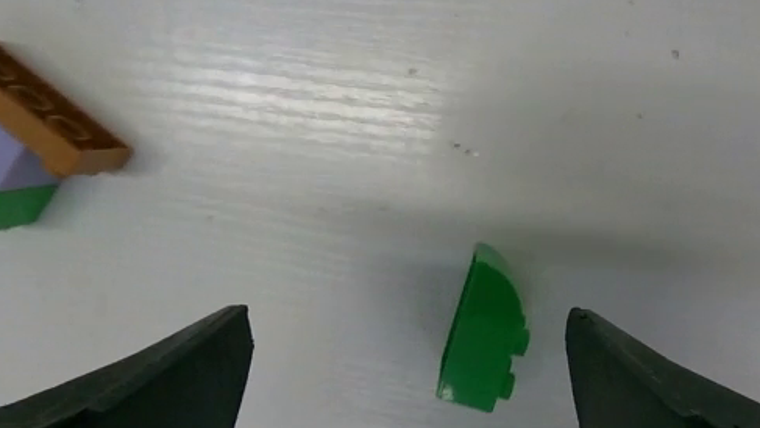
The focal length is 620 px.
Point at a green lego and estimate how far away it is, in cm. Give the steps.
Pixel: (487, 335)
Edge pixels: (468, 406), (509, 271)
Apparent span = √((509 - 468)² + (406 - 271)²) = 141 px
Actual span ≈ 4.6 cm
Distance from the camera = focal length × actual span / apparent span = 620 × 4.6 / 141 = 20.2 cm
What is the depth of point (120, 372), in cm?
10.0
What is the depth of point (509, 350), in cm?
19.5
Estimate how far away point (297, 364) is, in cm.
23.4
